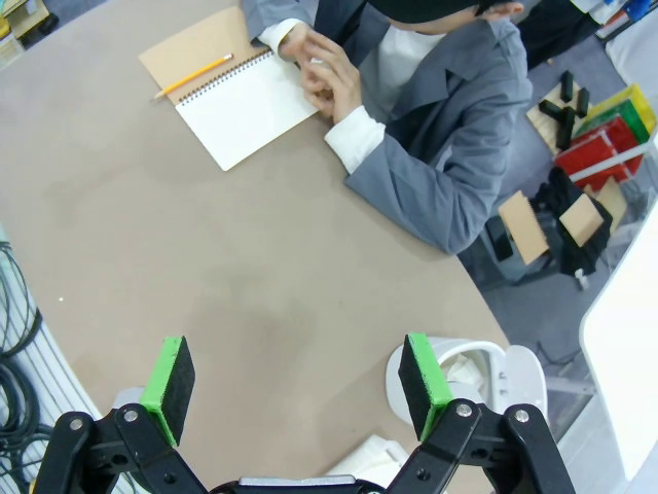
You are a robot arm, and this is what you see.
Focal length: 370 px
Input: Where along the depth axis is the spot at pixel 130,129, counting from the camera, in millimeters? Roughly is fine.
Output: 504
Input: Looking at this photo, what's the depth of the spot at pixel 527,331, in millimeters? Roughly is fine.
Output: 1620
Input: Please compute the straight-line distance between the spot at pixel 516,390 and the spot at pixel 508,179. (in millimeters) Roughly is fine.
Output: 1619
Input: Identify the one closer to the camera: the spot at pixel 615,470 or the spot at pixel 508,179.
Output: spot at pixel 615,470
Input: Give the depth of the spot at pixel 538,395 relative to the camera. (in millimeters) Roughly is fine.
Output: 372
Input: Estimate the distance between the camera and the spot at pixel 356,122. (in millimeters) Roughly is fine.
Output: 520
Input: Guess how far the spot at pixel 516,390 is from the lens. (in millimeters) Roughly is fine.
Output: 407
